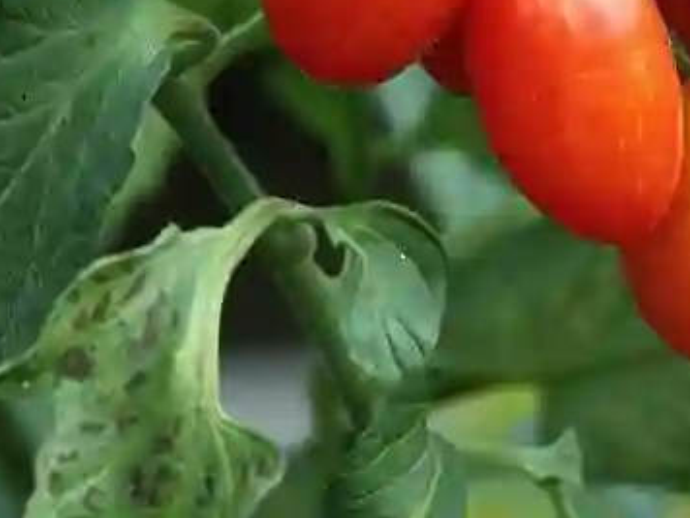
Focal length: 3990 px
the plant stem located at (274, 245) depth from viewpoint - 53.6 cm
